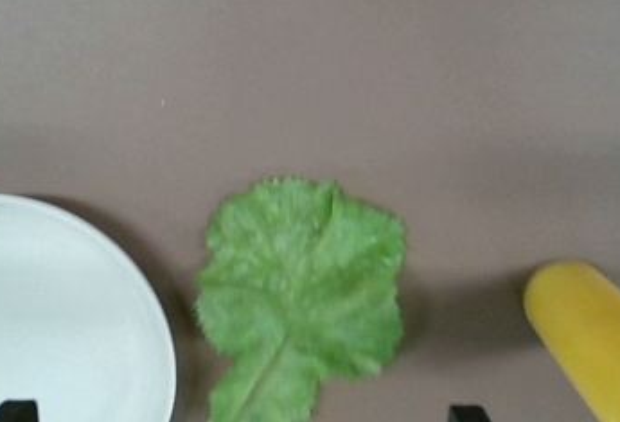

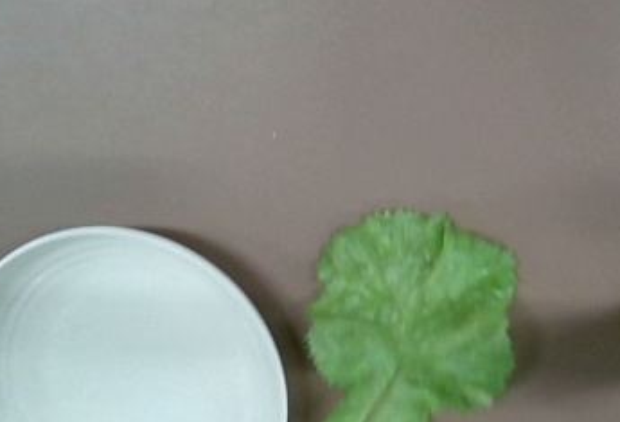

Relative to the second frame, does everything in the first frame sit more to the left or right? left
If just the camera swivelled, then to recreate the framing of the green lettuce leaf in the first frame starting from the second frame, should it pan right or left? right
